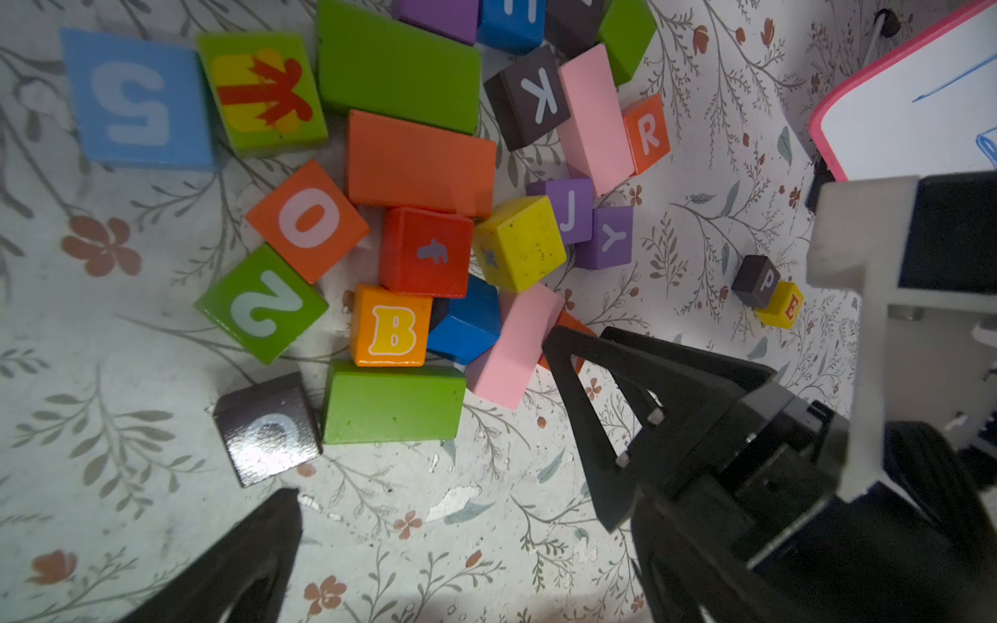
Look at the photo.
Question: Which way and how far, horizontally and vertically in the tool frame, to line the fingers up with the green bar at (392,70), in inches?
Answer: left by 1.1 / up by 4.1

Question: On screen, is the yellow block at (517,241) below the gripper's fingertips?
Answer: no

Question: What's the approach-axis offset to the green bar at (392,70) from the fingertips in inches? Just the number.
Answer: 3.3

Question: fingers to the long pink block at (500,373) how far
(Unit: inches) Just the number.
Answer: 3.1

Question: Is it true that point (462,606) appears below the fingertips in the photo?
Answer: yes

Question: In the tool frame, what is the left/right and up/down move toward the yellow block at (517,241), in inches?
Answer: right by 0.7 / up by 1.8

